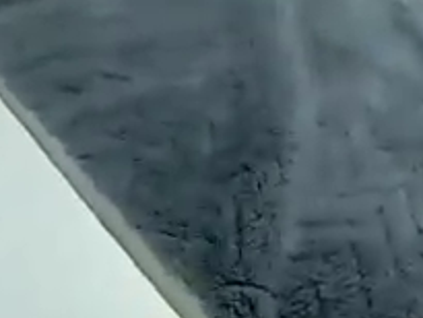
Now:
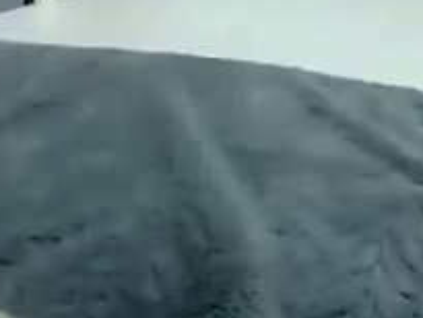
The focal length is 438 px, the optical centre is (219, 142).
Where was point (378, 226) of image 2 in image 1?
[421, 152]
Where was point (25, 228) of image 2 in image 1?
[89, 62]
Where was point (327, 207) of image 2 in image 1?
[380, 116]
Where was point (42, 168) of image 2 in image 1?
[123, 14]
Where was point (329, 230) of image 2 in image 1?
[373, 137]
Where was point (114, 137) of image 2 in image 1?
[201, 1]
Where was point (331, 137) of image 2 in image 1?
[410, 55]
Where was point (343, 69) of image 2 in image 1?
out of view
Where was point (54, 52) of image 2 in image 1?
out of view
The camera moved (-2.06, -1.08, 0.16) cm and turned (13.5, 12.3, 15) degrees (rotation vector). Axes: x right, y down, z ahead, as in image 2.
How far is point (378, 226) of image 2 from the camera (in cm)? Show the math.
Match in image 1: (421, 152)
Lens distortion: too large to triangulate
Depth by eye ≈ 20.6 cm
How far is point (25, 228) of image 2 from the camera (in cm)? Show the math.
Match in image 1: (89, 62)
Lens distortion: too large to triangulate
Depth by eye ≈ 22.0 cm
